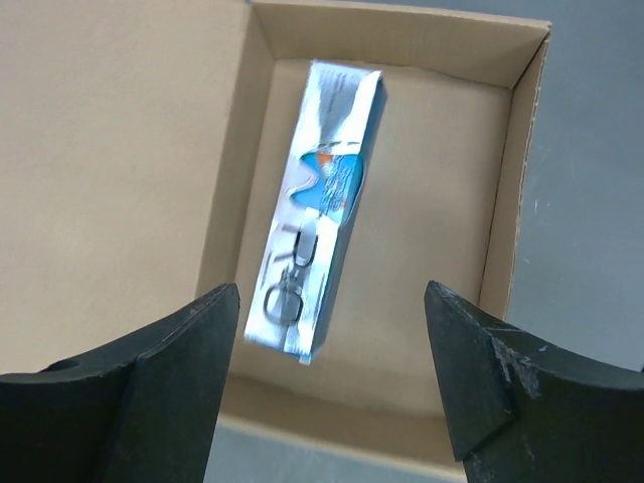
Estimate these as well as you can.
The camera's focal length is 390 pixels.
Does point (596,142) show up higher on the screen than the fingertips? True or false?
True.
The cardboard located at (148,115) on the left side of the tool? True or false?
true
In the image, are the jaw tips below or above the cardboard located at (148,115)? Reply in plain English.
The jaw tips appear below the cardboard located at (148,115) in the image.
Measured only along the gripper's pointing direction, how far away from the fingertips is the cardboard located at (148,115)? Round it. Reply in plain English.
In the gripper's forward direction, the gap from the tips to the cardboard located at (148,115) measures 5 in.
